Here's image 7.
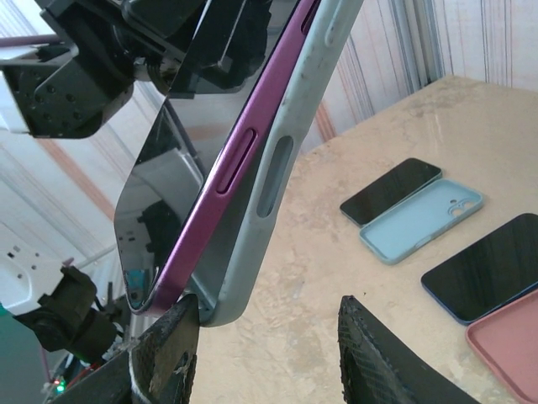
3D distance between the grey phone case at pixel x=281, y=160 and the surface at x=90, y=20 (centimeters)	18.9
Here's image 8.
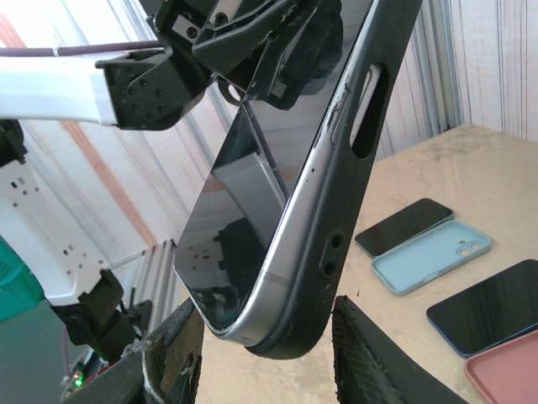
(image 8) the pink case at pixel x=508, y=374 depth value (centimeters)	30.9
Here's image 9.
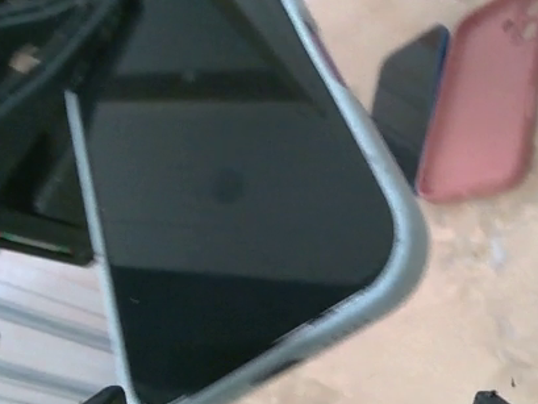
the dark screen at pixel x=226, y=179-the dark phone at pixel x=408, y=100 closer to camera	dark screen
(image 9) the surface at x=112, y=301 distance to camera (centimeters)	12.3
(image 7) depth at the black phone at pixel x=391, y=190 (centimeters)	49.5
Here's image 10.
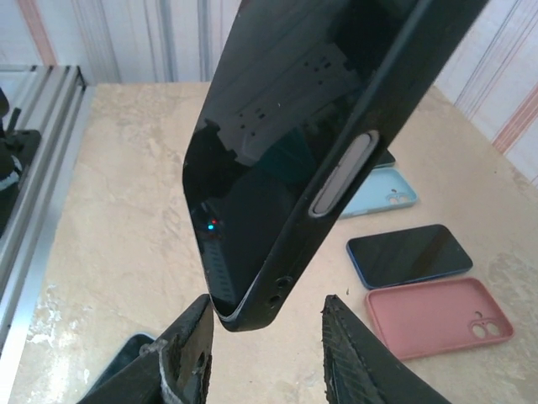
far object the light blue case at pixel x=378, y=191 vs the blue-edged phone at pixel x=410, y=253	light blue case
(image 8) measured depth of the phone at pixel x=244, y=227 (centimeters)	7.9
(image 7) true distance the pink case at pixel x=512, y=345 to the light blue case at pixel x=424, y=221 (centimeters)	17.4
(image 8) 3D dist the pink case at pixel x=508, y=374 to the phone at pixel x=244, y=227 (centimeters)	36.3
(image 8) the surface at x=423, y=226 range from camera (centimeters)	51.0
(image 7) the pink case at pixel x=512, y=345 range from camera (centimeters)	28.4
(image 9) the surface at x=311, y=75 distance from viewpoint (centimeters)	10.3
